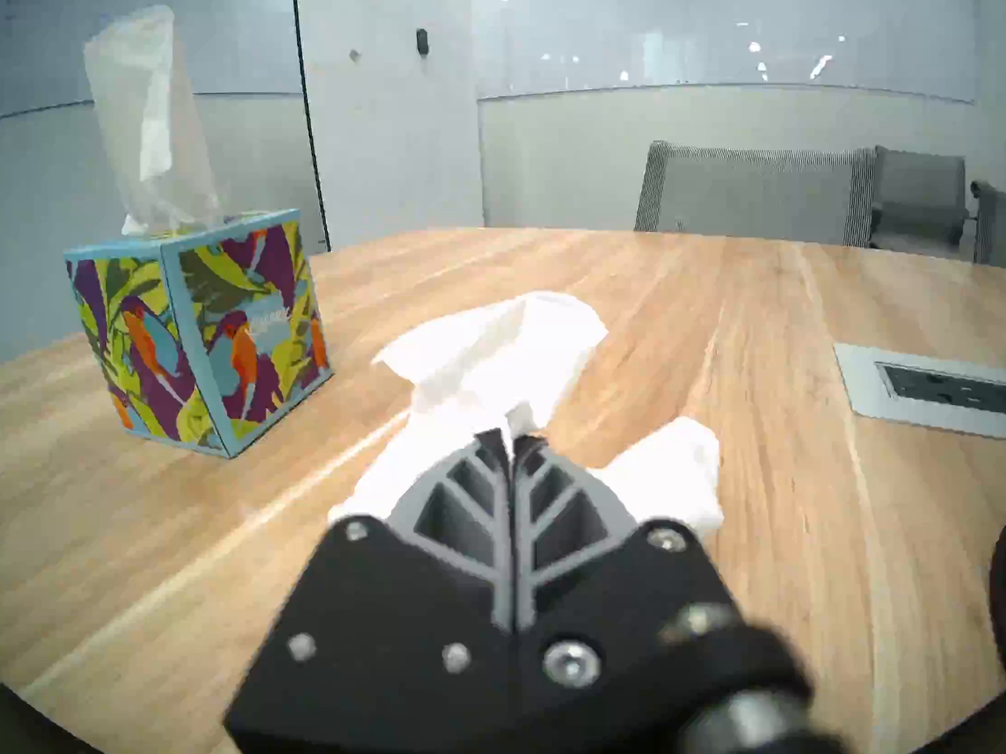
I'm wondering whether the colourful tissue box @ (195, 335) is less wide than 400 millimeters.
Yes

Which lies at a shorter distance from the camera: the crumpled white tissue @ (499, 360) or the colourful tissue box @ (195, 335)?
The crumpled white tissue

